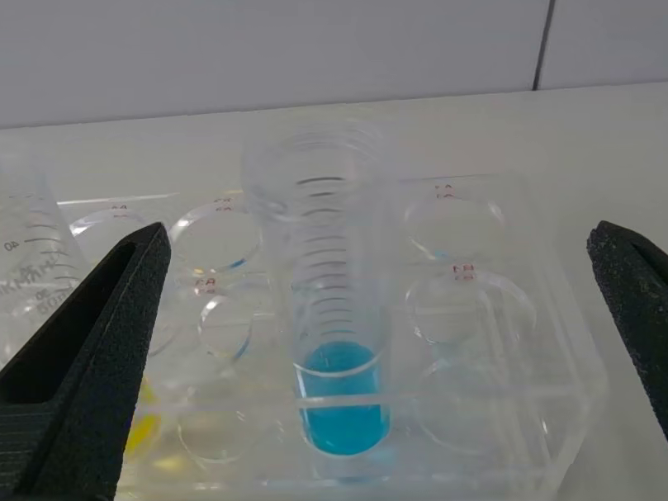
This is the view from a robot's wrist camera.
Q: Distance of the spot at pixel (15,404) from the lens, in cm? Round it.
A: 7 cm
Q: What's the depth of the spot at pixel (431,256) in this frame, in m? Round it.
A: 0.25 m
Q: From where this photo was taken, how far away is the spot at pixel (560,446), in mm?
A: 187 mm
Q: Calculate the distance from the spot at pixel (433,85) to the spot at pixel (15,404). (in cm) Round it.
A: 32 cm
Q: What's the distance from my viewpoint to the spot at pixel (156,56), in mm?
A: 335 mm
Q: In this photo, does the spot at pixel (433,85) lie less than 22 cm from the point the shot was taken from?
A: no
